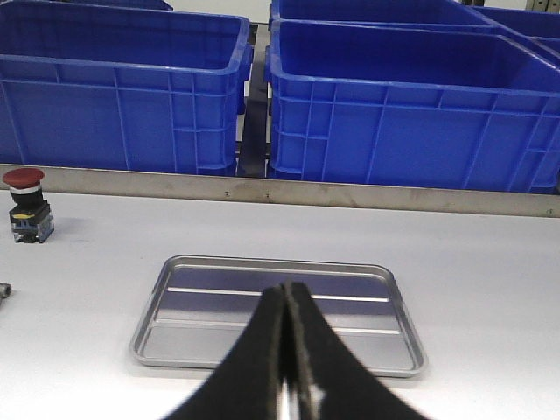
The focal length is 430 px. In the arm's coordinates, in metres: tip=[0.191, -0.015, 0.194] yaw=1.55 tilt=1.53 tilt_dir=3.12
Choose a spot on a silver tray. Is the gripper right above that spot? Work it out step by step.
Silver tray: at (203, 301)
Where the gripper would land: below the image
Error right in the image ~ -0.063 m
Error up in the image ~ 0.240 m
Image right, in the arm's axes = (cos(yaw), sin(yaw)) = (cos(1.55), sin(1.55)) = (0.021, 1.000)
Image up, in the arm's axes = (-sin(yaw), cos(yaw)) = (-1.000, 0.021)
Move = error right * image right + error up * image up = -0.063 * (0.021, 1.000) + 0.240 * (-1.000, 0.021) = (-0.241, -0.058) m
Target = tip + move = (0.191, -0.015) + (-0.241, -0.058) = (-0.050, -0.073) m
Length of the move = sqrt((-0.241)**2 + (-0.058)**2) = 0.248 m
Lined up (within 0.02 m)? 0.248 >= 0.02, so no
